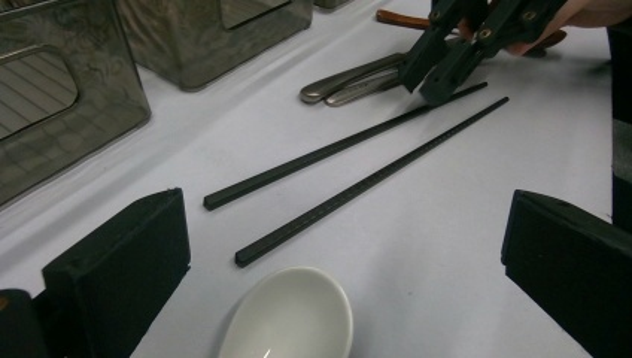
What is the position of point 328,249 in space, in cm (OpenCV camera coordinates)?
(0.7, 3.4, 15.4)

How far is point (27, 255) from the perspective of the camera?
0.137 meters

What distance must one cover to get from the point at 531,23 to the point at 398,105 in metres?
0.089

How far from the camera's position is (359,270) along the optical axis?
148 millimetres

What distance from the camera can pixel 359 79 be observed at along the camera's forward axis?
0.816 feet

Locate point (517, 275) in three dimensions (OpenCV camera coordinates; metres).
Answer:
(0.051, 0.024, 0.080)

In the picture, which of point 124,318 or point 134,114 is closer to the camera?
point 124,318

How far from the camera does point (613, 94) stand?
11.24 inches

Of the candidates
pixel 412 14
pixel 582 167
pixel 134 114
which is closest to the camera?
pixel 134 114

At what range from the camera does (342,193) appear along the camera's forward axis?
17.5cm

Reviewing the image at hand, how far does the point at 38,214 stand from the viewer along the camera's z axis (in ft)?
0.491

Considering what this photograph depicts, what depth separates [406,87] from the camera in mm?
218

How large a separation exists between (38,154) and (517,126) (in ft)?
0.964

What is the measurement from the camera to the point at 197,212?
159 mm

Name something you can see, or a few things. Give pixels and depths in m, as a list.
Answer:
- brown handle [403, 17]: 0.325 m

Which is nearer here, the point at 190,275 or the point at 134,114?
the point at 190,275

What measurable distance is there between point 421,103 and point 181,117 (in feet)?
0.552

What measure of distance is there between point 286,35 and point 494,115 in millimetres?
178
